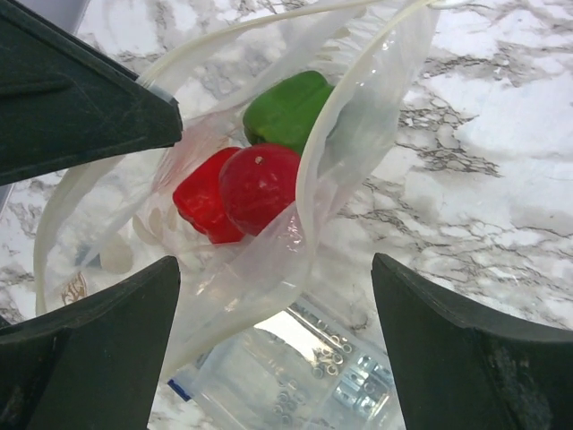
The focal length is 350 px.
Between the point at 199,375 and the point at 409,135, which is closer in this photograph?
the point at 409,135

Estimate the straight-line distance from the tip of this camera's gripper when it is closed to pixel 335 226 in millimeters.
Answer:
196

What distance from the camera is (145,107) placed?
0.115m

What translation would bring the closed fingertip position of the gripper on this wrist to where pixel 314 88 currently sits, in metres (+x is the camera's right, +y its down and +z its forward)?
(0.028, -0.129, 0.150)

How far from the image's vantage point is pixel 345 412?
1.018 ft

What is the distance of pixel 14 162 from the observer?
0.101 m

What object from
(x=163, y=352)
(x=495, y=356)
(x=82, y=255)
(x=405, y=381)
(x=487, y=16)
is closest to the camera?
(x=495, y=356)

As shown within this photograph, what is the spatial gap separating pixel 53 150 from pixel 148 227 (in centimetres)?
30.8

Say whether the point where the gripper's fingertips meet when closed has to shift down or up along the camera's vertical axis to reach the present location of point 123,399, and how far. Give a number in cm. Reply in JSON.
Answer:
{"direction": "down", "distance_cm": 3.2}

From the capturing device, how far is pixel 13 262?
18.11 inches

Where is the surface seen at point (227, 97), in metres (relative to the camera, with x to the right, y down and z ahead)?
(-0.065, -0.127, 0.373)

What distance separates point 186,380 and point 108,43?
42.4 centimetres

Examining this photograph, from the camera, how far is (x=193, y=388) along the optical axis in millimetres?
363

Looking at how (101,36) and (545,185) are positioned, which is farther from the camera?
(101,36)

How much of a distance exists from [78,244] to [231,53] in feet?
0.966

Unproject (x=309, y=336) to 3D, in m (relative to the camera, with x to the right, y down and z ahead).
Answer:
(0.019, 0.112, 0.329)

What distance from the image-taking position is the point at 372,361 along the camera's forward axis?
31.0 cm

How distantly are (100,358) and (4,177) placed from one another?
0.191ft

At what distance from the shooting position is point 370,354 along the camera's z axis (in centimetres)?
31.2

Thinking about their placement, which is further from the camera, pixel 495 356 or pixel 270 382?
pixel 270 382

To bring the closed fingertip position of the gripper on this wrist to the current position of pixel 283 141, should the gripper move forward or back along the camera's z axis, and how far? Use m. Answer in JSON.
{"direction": "forward", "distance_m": 0.138}

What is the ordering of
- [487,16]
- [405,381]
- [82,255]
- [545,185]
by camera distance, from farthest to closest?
[82,255]
[487,16]
[545,185]
[405,381]

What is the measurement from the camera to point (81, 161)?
0.361 ft

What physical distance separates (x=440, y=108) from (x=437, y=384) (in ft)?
0.966

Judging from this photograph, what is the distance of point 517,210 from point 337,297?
17.2cm

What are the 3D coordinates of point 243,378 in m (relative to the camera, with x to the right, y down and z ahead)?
(-0.044, 0.158, 0.342)

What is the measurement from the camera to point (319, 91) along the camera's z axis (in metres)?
0.299
